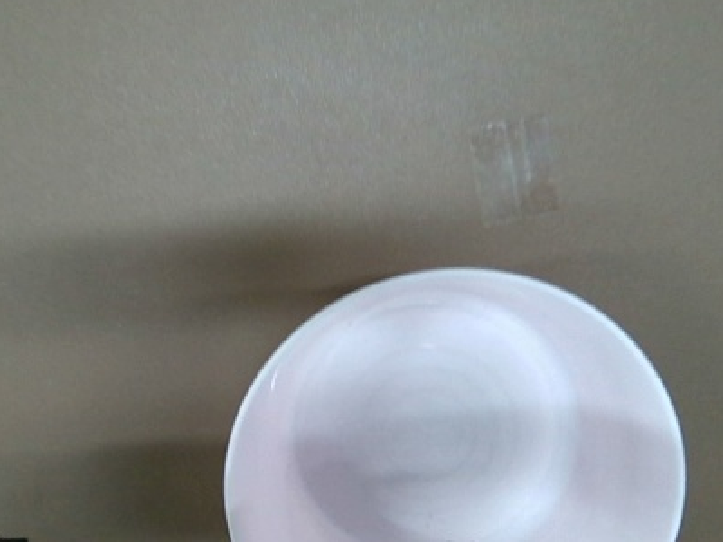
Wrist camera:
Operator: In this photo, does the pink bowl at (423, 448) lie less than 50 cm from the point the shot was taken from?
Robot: yes
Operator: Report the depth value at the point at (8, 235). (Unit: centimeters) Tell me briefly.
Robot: The z-distance from the camera to the point at (8, 235) is 21.1 cm.
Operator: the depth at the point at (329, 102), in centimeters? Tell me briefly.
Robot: Seen from the camera, the point at (329, 102) lies at a depth of 21.3 cm.
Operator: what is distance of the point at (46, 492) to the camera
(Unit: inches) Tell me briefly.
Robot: The point at (46, 492) appears at a camera distance of 8.8 in.
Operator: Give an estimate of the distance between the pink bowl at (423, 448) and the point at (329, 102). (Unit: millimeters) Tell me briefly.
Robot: distance from the pink bowl at (423, 448) to the point at (329, 102) is roughly 114 mm
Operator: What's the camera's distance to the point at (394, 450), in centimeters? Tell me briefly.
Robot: The distance from the camera to the point at (394, 450) is 22.8 cm.
